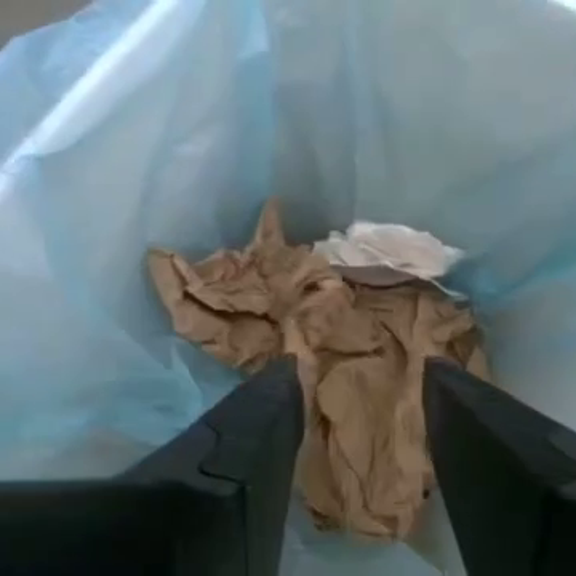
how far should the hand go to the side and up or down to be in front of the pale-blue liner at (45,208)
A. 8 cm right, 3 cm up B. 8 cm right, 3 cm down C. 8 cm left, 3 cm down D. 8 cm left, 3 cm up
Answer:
D
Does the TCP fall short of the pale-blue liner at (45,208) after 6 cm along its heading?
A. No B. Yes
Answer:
A
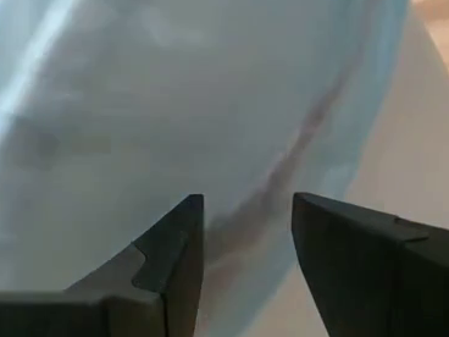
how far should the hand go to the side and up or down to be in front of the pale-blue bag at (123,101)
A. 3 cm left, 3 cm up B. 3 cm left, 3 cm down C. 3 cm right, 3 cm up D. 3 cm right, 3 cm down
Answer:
A
